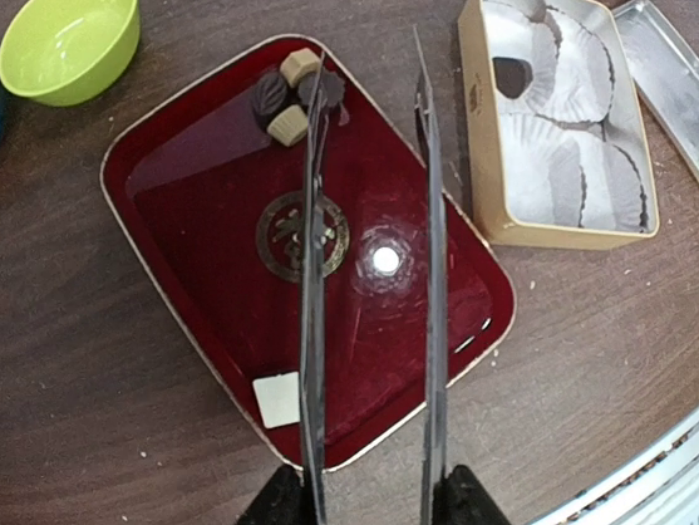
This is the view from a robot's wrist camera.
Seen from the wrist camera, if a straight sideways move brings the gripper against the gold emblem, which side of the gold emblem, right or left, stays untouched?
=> left
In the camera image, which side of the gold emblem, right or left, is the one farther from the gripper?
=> left
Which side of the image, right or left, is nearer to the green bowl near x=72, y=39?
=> left
